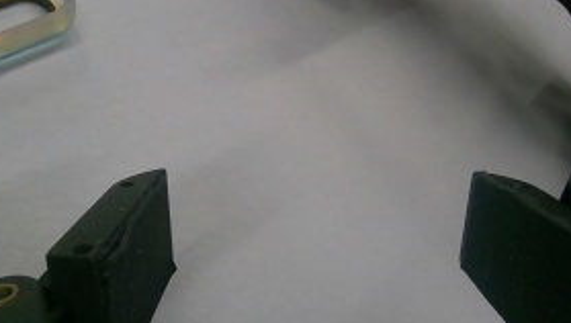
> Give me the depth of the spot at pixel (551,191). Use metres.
0.274 m, roughly.
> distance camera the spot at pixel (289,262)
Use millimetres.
Roughly 160 mm from the viewpoint.
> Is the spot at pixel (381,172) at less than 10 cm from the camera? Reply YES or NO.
NO.
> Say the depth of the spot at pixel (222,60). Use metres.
Close to 0.188 m.
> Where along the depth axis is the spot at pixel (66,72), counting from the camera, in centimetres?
Somewhere near 15.1 cm.
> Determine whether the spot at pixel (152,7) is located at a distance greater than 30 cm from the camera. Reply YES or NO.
NO.
